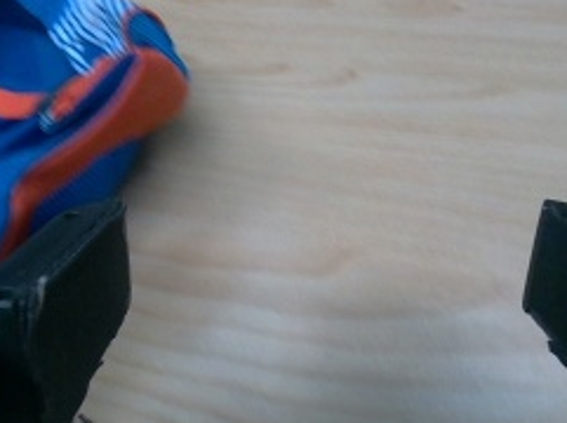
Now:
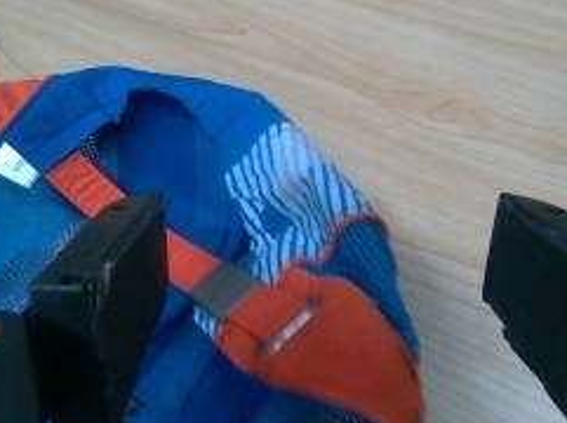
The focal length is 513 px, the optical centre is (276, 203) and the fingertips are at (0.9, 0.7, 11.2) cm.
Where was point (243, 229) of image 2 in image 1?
[72, 69]
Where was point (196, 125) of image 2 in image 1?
[33, 28]
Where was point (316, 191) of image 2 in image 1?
[109, 9]
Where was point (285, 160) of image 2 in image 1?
[88, 2]
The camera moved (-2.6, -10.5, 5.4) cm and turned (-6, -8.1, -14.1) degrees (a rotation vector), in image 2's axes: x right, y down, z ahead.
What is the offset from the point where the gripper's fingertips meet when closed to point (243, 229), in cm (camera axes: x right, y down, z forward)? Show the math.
Match in image 1: (72, 69)
Lens distortion: small
Corrected for the turn = (72, 69) rotated by (6, 8.1, 14.1) degrees = (190, -20)
Disparity in y = -20 - 229 = -249 px
Pixels from centre = -20 - 203 = -223 px
Depth = (focal length * move down - pixels from centre * move ahead) / disparity = (513 * (-10.5) - (-223) * 5.4) / (-249) = (-5386.5 - (-1204.2)) / (-249) = -4182.3 / (-249) = 16.8 cm
Right of the camera = (x - centre x) * depth / focal length = (243 - 276) * 16.8 / 513 = -1.1 cm
Down from the camera = (y - centre y) * depth / focal length = (229 - 203) * 16.8 / 513 = 0.9 cm
From the fingertips = (right, down, depth) - fingertips = (-1.1, 0.9, 16.8) - (0.9, 0.7, 11.2) = (-2.0, 0.2, 5.6) cm
Is that point where the fingertips would close? no
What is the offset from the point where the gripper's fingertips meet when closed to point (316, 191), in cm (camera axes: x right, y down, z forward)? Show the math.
Match in image 1: (109, 9)
Lens distortion: small
Corrected for the turn = (109, 9) rotated by (6, 8.1, 14.1) degrees = (239, -75)
Disparity in y = -75 - 191 = -266 px
Pixels from centre = -75 - 203 = -278 px
Depth = (focal length * move down - pixels from centre * move ahead) / disparity = (513 * (-10.5) - (-278) * 5.4) / (-266) = (-5386.5 - (-1501.2)) / (-266) = -3885.3 / (-266) = 14.6 cm
Right of the camera = (x - centre x) * depth / focal length = (316 - 276) * 14.6 / 513 = 1.1 cm
Down from the camera = (y - centre y) * depth / focal length = (191 - 203) * 14.6 / 513 = -0.3 cm
From the fingertips = (right, down, depth) - fingertips = (1.1, -0.3, 14.6) - (0.9, 0.7, 11.2) = (0.2, -1.0, 3.4) cm
Is that point where the fingertips would close? no
